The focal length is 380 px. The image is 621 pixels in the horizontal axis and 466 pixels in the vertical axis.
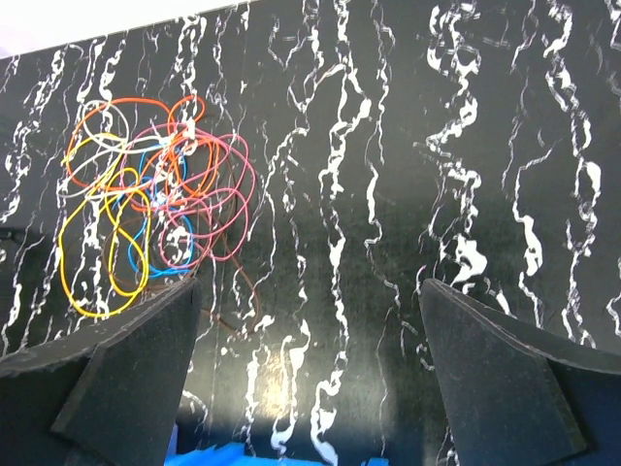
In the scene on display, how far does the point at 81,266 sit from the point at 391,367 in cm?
39.3

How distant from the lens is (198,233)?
435 mm

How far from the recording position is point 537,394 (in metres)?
0.072

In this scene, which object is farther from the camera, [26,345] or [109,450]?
[26,345]

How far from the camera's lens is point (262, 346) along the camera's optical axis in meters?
0.383

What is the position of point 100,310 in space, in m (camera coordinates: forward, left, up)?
(0.449, 0.255, -0.087)

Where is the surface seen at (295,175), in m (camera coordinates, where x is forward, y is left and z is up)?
(0.418, 0.021, 0.068)

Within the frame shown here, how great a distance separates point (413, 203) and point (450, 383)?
0.274 m

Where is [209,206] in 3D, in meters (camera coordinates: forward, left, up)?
(0.440, 0.122, 0.036)

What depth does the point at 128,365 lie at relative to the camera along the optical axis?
0.297ft

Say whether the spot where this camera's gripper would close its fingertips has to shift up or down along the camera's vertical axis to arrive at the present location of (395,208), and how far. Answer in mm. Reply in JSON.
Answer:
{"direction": "up", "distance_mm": 48}

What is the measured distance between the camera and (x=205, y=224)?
43.5cm

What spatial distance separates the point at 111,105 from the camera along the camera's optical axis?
52.4cm

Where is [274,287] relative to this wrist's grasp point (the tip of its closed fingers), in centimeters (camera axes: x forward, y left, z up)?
(24.5, 4.0, -3.3)

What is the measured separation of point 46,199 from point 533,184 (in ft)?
1.951

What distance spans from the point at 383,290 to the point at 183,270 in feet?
0.732

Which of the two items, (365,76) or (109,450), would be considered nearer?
(109,450)

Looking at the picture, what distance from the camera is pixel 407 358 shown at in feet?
1.123

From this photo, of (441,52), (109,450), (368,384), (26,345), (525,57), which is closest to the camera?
(109,450)

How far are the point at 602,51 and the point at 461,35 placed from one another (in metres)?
0.131

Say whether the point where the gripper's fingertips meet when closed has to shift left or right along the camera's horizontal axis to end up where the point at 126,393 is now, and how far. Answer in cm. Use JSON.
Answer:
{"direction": "left", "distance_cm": 4.3}

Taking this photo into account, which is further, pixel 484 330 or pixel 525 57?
pixel 525 57

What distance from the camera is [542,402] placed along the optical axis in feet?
0.230

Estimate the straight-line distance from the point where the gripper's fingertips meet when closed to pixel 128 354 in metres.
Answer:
0.073

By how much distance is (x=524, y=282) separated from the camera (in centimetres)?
33.0

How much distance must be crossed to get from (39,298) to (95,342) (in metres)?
0.500

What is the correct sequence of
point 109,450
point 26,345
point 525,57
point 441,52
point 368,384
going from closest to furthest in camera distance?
point 109,450 → point 368,384 → point 525,57 → point 441,52 → point 26,345
